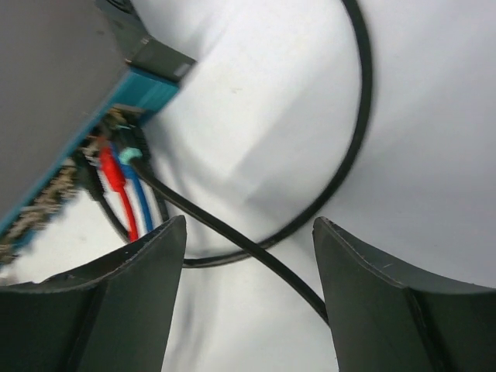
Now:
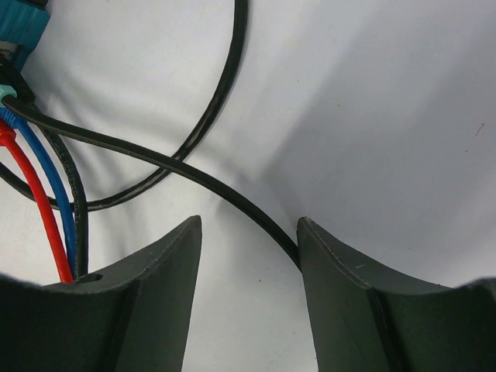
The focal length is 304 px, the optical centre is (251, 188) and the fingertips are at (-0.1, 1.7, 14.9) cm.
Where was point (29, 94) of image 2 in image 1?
[148, 154]
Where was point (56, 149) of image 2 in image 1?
[158, 208]
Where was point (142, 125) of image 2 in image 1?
[237, 204]
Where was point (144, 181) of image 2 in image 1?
[229, 256]
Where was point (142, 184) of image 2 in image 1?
[226, 257]
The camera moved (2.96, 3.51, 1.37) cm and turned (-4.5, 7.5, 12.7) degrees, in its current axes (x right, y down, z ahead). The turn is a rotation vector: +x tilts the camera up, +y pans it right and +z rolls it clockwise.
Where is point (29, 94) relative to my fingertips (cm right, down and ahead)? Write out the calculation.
In image 1: (148, 154)
Lens distortion: small
Without the rotation = (148, 154) rotated by (4.5, -7.5, -12.7) degrees = (92, 157)
Parallax in x = 92 - 29 = 63 px
Pixels from centre = 92 - 251 = -159 px
Depth = (focal length * move right - pixels from centre * move ahead) / parallax = (304 * 2.96 - (-159) * 1.37) / 63 = (899.84 - (-217.83)) / 63 = 1117.67 / 63 = 17.7 cm
Right of the camera: about -13.1 cm
Down from the camera: about -5.6 cm
Offset = (right, down, depth) - fingertips = (-13.1, -5.6, 17.7) - (-0.1, 1.7, 14.9) = (-13.0, -7.3, 2.8) cm
Between the fingers? no
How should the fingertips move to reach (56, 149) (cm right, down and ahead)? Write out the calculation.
In image 1: (158, 208)
Lens distortion: small
Without the rotation = (158, 208) rotated by (4.5, -7.5, -12.7) degrees = (118, 210)
Parallax in x = 118 - 56 = 62 px
Pixels from centre = 118 - 251 = -133 px
Depth = (focal length * move right - pixels from centre * move ahead) / parallax = (304 * 2.96 - (-133) * 1.37) / 62 = (899.84 - (-182.21)) / 62 = 1082.05 / 62 = 17.5 cm
Right of the camera = (x - centre x) * depth / focal length = (56 - 251) * 17.5 / 304 = -11.2 cm
Down from the camera = (y - centre y) * depth / focal length = (149 - 188) * 17.5 / 304 = -2.2 cm
Offset = (right, down, depth) - fingertips = (-11.2, -2.2, 17.5) - (-0.1, 1.7, 14.9) = (-11.1, -3.9, 2.6) cm
Between the fingers? no
